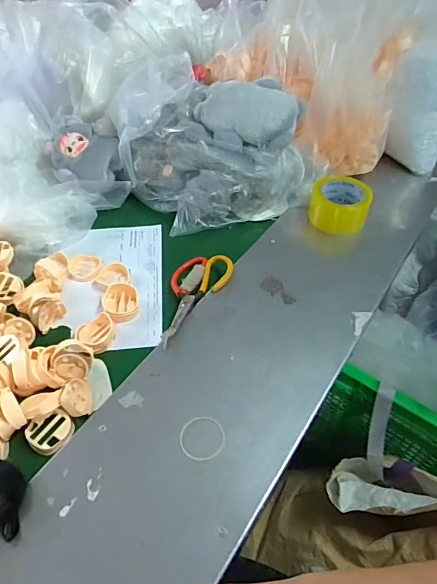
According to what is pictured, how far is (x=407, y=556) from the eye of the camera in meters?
0.69

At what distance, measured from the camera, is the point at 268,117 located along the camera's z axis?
80.4 centimetres

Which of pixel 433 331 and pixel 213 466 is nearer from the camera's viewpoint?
pixel 213 466

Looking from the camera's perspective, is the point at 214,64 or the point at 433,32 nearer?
the point at 433,32

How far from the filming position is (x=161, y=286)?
2.459 feet

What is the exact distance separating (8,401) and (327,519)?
2.060ft

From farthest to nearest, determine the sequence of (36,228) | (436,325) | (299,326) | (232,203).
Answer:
(436,325) → (232,203) → (36,228) → (299,326)

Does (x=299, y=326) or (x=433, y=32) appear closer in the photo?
(x=299, y=326)

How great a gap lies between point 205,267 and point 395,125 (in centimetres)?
53.0

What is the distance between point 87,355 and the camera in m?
0.61

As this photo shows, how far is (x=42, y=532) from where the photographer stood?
0.47 meters

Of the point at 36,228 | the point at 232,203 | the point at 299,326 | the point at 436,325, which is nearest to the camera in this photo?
the point at 299,326

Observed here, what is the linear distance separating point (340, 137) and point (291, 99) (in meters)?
0.12

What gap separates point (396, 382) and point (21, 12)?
3.297ft

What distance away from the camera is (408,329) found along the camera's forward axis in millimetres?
840

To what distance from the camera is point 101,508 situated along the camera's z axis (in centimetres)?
48.8

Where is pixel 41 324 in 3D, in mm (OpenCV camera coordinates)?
(-278, 51, 676)

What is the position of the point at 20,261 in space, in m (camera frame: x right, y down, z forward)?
(-0.358, -0.055, 0.781)

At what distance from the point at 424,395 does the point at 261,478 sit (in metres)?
0.39

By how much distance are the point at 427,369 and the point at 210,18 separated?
3.100 ft

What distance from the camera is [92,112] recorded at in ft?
3.06

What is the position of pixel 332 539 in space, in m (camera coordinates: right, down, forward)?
(0.208, 0.450, 0.788)

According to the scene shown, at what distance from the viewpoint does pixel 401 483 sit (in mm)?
795
